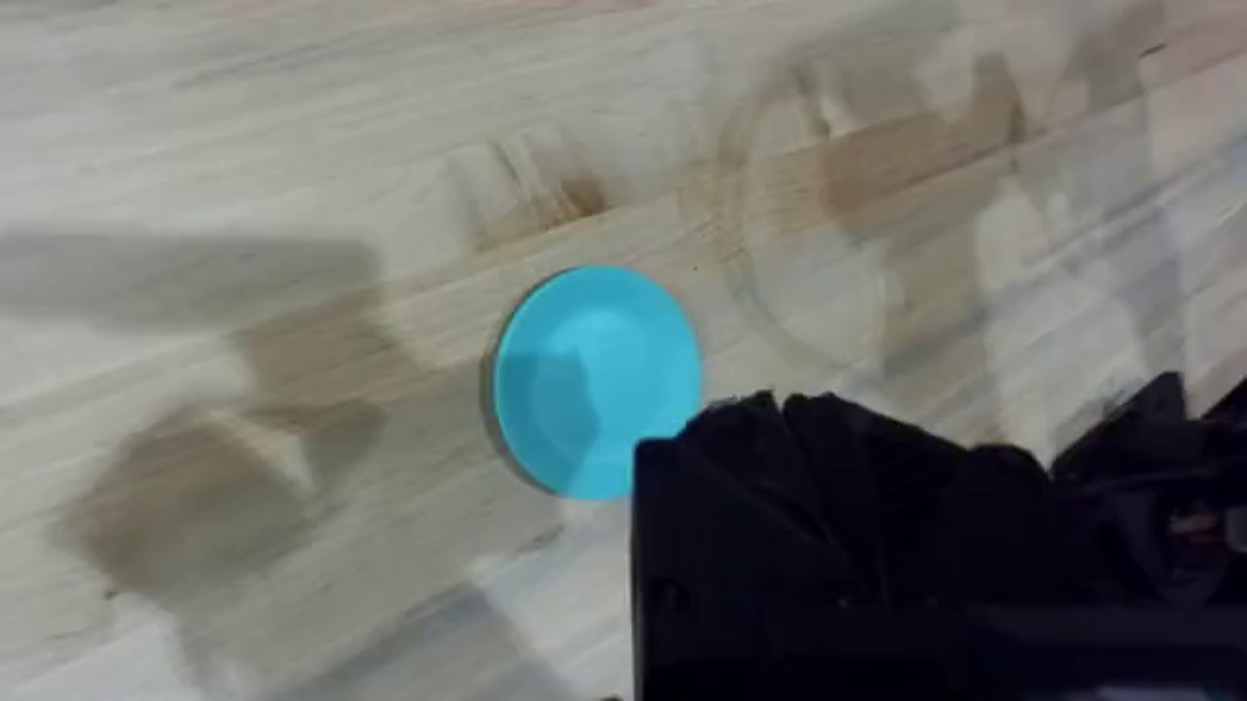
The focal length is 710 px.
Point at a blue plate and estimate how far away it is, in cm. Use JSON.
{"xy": [599, 361], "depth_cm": 35.3}
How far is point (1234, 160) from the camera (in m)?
0.705
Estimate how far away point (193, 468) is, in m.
0.272
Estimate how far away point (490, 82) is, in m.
0.325
